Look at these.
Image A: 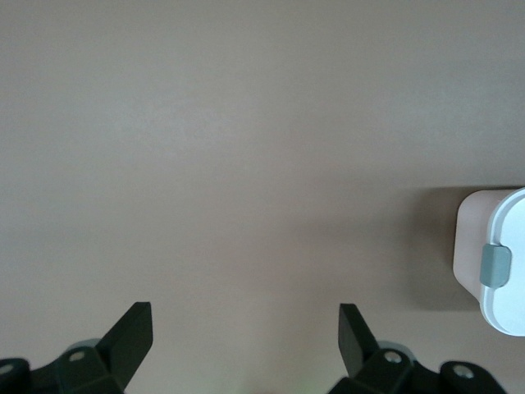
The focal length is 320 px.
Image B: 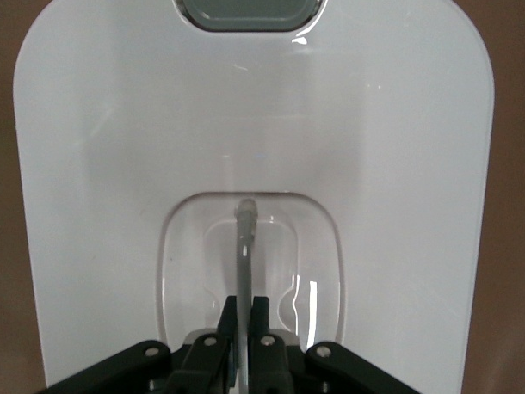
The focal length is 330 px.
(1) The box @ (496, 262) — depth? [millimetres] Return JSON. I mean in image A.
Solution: {"result_mm": 468}
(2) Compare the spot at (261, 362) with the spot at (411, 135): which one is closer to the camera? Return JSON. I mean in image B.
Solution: {"result": "spot at (261, 362)"}
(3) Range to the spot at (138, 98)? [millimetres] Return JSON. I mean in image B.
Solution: {"result_mm": 157}
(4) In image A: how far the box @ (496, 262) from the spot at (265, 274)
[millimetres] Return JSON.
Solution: {"result_mm": 394}
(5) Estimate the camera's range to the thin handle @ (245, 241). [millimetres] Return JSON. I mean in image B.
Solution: {"result_mm": 151}
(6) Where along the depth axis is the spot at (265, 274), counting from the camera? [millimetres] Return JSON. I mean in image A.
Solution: {"result_mm": 654}
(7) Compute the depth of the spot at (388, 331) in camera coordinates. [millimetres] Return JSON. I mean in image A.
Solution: {"result_mm": 667}
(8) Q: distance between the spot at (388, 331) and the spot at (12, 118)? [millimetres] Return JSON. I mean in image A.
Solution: {"result_mm": 872}
